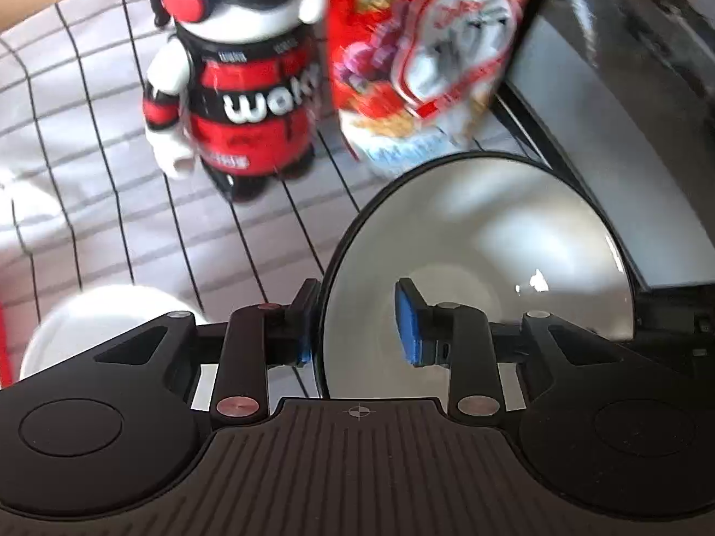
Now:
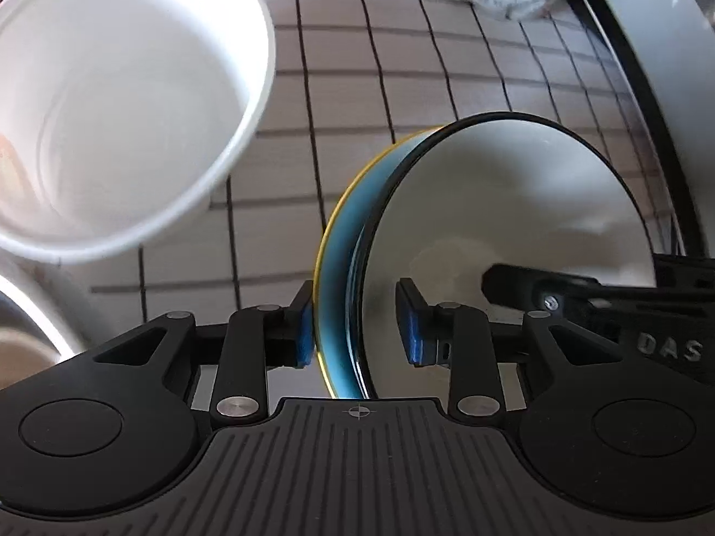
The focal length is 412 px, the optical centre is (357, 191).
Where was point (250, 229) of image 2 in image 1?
hidden
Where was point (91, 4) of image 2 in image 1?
[90, 336]
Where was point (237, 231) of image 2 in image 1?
hidden
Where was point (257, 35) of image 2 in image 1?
hidden
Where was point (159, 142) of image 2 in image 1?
hidden
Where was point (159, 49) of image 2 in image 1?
hidden
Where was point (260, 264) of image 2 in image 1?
hidden
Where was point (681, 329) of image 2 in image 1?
on the gripper
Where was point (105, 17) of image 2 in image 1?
[104, 338]
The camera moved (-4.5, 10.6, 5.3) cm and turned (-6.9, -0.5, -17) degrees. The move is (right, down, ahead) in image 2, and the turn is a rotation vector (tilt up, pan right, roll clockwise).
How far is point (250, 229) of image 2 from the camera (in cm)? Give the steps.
Same point in image 1: hidden, so can't triangulate
Estimated depth: about 20.0 cm
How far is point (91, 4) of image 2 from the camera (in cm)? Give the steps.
Same point in image 1: (90, 336)
Lens distortion: too large to triangulate
Estimated depth: about 15.7 cm
